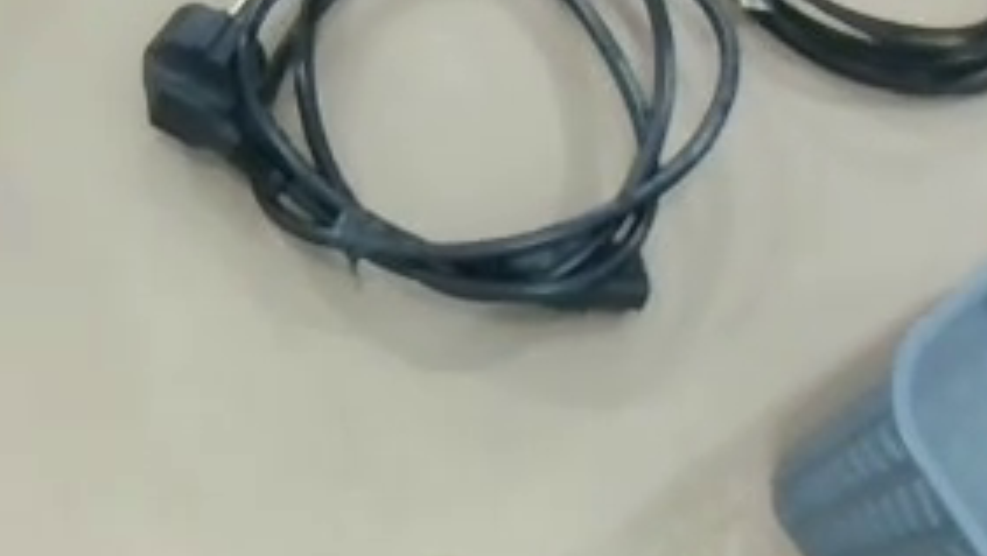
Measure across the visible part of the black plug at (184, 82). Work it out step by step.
Actual size: about 2.9 cm
Edge pixels: (144, 84), (235, 81)
Apparent size = sqrt((235 - 144)^2 + (84 - 81)^2) = 91 px
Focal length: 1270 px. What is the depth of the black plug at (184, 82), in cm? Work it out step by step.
Depth = focal length * actual size / apparent size = 1270 * 2.9 / 91 = 40.5 cm
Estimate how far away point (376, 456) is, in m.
0.389
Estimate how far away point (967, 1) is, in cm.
45.2
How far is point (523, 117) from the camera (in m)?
0.422
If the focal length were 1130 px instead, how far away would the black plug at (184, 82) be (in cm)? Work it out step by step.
Depth = focal length * actual size / apparent size = 1130 * 2.9 / 91 = 36.0 cm
